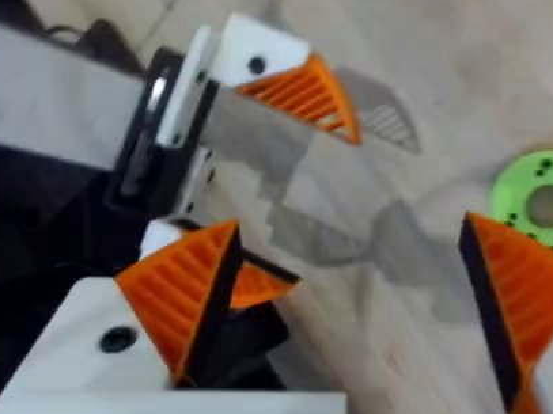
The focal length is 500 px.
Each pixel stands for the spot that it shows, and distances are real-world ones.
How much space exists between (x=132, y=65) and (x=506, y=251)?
462mm

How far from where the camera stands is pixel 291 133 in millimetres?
470

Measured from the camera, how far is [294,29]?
45.8 cm

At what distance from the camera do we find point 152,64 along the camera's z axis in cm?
29.0

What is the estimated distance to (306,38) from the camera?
1.489 ft

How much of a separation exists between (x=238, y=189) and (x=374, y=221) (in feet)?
0.463

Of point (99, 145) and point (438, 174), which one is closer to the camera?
point (99, 145)

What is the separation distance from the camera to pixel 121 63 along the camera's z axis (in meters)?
0.528

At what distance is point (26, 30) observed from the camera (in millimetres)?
252

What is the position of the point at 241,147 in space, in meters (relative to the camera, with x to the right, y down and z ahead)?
(-0.033, -0.058, 0.494)

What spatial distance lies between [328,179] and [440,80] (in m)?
0.132

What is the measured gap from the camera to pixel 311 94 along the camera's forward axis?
0.917 ft

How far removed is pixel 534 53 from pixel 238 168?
284 mm

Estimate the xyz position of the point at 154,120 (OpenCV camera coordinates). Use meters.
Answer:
(-0.069, -0.049, 0.293)

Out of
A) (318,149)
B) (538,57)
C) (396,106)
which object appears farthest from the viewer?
(318,149)

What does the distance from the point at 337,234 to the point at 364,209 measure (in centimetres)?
3.6

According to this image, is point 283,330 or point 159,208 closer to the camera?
point 159,208

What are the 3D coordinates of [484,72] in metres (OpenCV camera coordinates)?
(0.170, -0.111, 0.392)

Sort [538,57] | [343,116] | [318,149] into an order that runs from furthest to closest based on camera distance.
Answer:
[318,149] → [538,57] → [343,116]

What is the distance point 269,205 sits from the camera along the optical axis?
48.8cm

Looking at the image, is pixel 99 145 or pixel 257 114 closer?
pixel 99 145

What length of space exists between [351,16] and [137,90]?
22.5 cm

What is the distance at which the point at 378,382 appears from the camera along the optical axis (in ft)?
1.500
